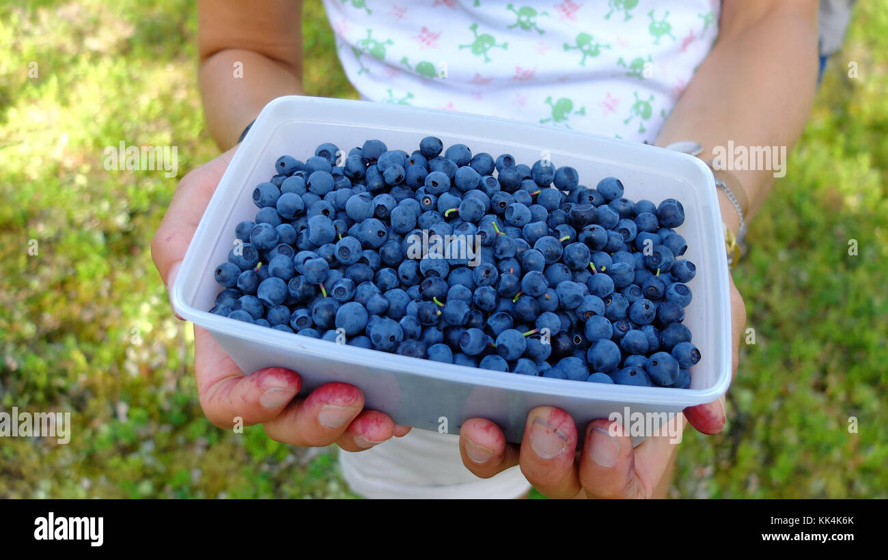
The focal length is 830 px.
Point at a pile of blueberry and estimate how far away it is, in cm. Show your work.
Position in the image: (466, 264)
Opposite edges: (236, 233), (690, 296)
Size in the image = sqrt((690 - 236)**2 + (296 - 233)**2) = 458 px
Actual size ~ 17.0 cm
Depth = focal length * actual size / size in the image = 830 * 17.0 / 458 = 30.8 cm
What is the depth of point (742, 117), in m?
0.403
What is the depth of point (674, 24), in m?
0.408
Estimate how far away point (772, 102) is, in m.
0.413
